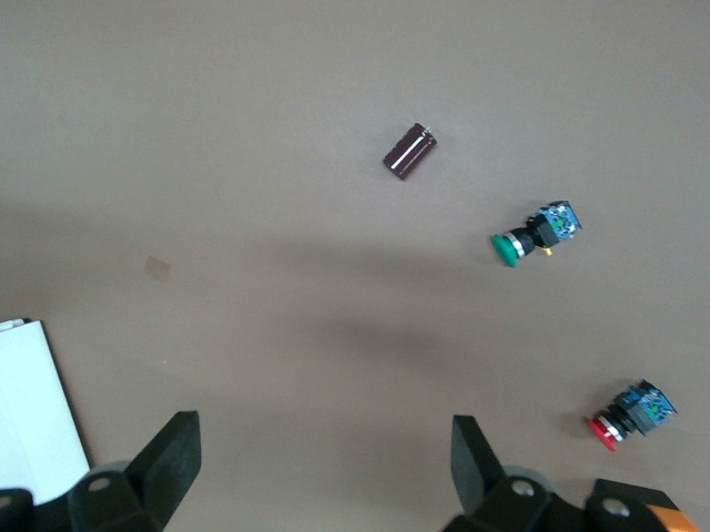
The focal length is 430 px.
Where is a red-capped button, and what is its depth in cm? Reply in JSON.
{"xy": [626, 417], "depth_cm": 44.9}
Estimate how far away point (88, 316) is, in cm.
52.7
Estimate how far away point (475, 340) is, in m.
0.475
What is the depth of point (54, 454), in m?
0.508
